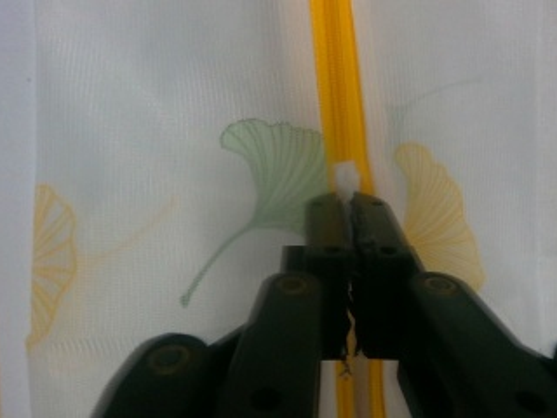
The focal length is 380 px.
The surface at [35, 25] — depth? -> 125 mm
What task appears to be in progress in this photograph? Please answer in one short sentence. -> The gripper appears to be operating a yellow-orange zipper on a white fabric item decorated with leaves.
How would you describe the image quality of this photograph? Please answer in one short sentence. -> The image is somewhat soft and grainy, with limited fine detail.
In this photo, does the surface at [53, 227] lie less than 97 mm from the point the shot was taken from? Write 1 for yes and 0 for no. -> 0
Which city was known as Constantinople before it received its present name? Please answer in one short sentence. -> The city formerly known as Constantinople is Istanbul.
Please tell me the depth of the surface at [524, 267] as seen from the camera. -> 148 mm
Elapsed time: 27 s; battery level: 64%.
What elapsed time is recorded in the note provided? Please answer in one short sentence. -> The recorded elapsed time is 27 seconds.
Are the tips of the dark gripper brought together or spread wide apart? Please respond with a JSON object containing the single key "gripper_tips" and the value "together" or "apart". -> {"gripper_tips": "together"}
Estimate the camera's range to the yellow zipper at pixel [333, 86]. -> 114 mm
